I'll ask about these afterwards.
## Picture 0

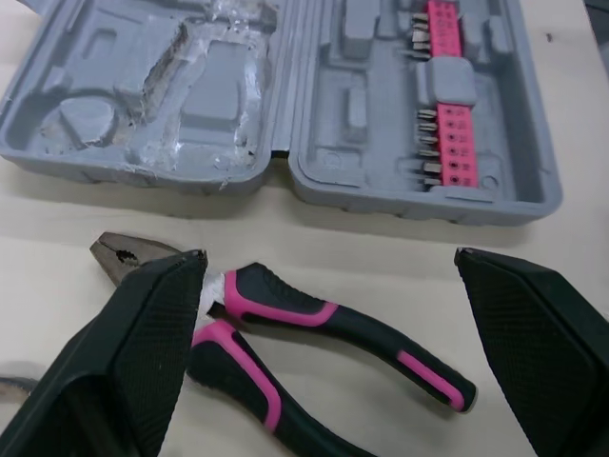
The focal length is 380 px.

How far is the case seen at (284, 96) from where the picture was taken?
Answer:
About 18.5 cm.
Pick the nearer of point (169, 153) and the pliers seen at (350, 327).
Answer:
The pliers seen at (350, 327).
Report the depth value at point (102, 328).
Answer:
About 6.0 cm.
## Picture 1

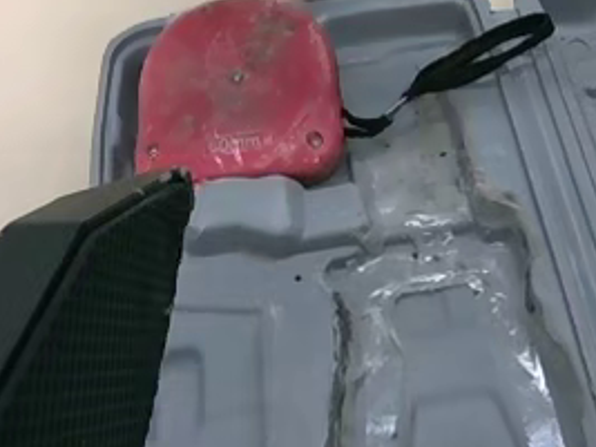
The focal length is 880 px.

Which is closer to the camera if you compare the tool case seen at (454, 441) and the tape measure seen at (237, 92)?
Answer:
The tool case.
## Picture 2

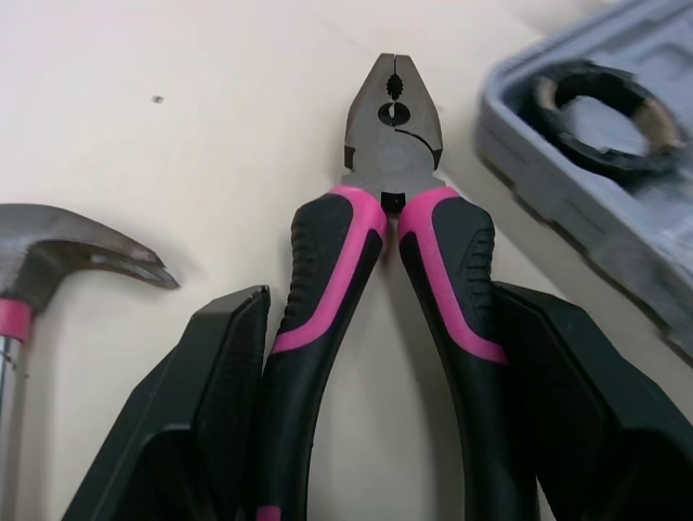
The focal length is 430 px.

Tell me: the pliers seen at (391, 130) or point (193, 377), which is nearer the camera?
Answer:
Point (193, 377).
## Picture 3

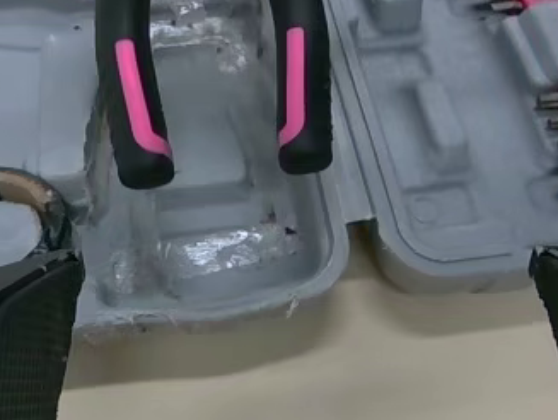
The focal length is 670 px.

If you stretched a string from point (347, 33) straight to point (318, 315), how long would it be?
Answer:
About 8.8 cm.
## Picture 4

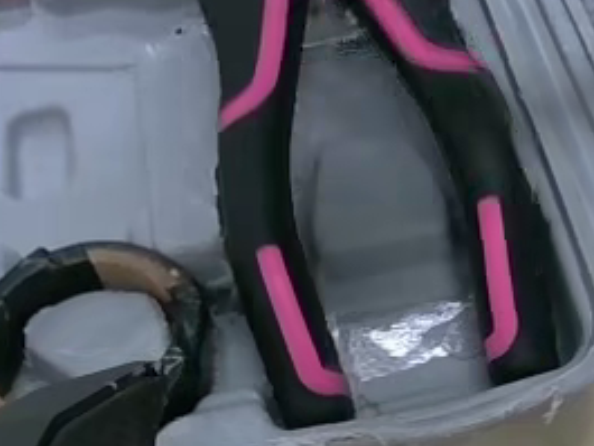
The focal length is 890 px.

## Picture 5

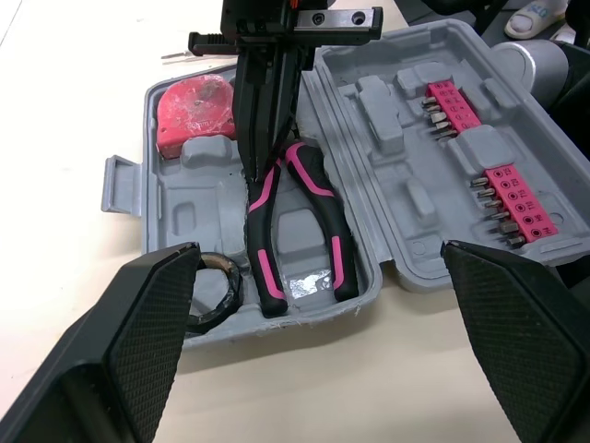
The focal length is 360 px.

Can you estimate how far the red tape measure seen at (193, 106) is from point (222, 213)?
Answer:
About 8.7 cm.
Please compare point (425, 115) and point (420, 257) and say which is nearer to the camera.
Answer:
Point (420, 257).
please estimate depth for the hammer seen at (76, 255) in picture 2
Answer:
About 10.7 cm.
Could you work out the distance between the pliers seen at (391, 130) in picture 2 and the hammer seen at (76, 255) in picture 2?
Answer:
About 9.1 cm.
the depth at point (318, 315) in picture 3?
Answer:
About 17.7 cm.
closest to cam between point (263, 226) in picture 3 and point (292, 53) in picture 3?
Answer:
Point (292, 53) in picture 3.
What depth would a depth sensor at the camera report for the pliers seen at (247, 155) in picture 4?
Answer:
About 16.2 cm.
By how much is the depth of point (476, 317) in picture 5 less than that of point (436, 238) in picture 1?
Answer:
15.0 cm.
